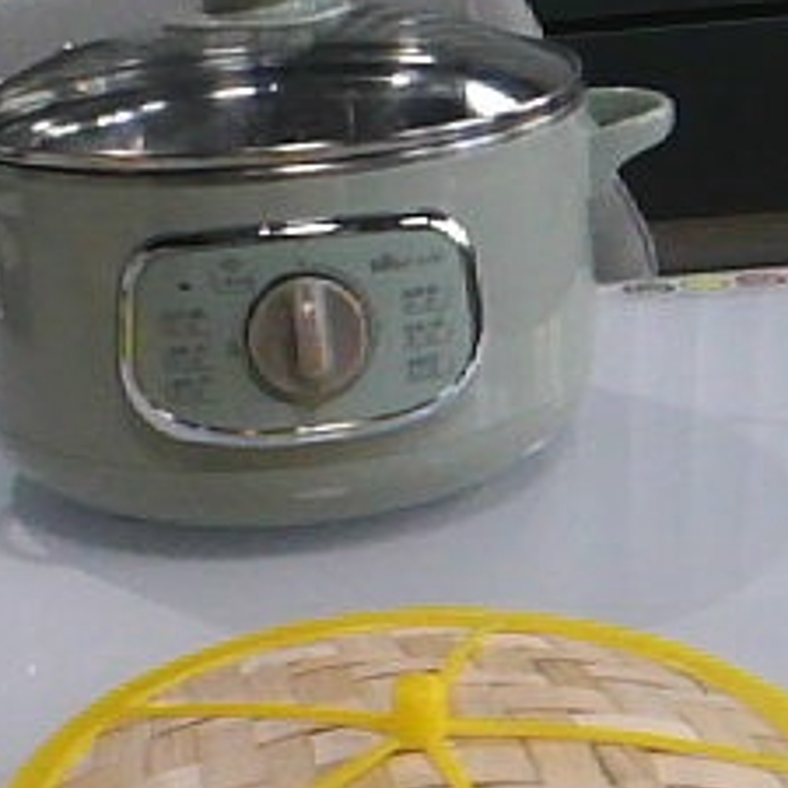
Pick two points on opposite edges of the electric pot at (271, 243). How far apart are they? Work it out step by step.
True span ≈ 21.2 cm
Edge pixels: (120, 511), (348, 3)
Span in the image = √((348 - 120)² + (511 - 3)²) = 557 px
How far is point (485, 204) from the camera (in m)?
0.58
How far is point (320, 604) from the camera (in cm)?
58.4
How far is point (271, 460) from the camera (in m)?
0.59
